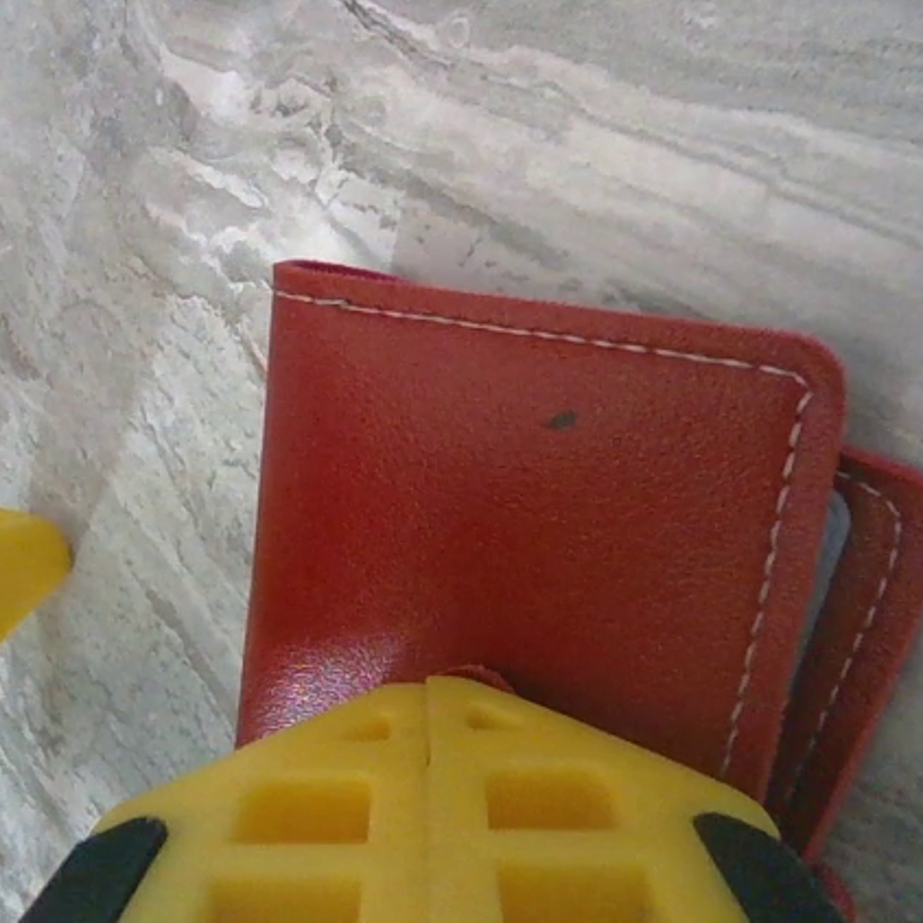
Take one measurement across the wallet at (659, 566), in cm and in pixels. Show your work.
Real size ≈ 7.2 cm
Endpoints: (261, 486), (919, 619)
Apparent size = sqrt((919 - 261)^2 + (619 - 486)^2) = 671 px
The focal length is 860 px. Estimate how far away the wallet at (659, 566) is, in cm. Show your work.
Depth = focal length * real size / apparent size = 860 * 7.2 / 671 = 9.2 cm
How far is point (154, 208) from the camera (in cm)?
15.4
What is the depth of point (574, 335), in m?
0.082
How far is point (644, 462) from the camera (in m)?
0.080
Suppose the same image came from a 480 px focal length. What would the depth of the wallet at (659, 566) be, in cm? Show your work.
Depth = focal length * real size / apparent size = 480 * 7.2 / 671 = 5.2 cm
